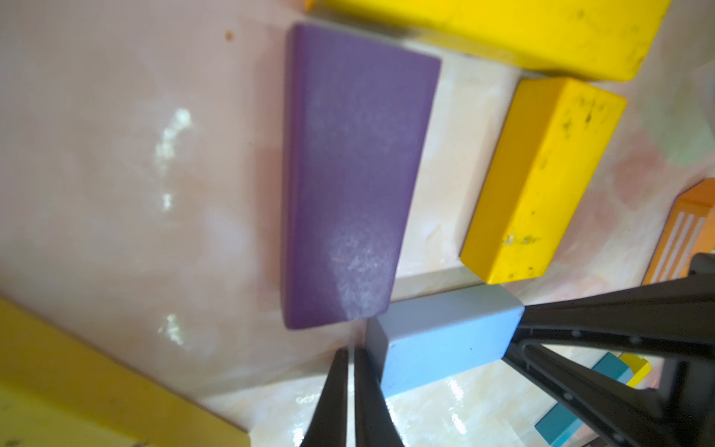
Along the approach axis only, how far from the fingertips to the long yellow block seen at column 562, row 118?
0.8 centimeters
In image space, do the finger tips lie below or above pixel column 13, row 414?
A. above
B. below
A.
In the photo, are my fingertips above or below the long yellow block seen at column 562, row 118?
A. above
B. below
B.
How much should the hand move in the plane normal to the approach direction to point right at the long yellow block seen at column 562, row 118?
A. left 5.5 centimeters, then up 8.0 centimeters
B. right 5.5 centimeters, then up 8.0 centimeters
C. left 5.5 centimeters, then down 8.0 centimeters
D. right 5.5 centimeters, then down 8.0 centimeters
B.
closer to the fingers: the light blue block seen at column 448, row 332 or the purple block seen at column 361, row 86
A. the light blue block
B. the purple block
A.
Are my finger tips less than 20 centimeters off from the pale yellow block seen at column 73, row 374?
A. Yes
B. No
A.
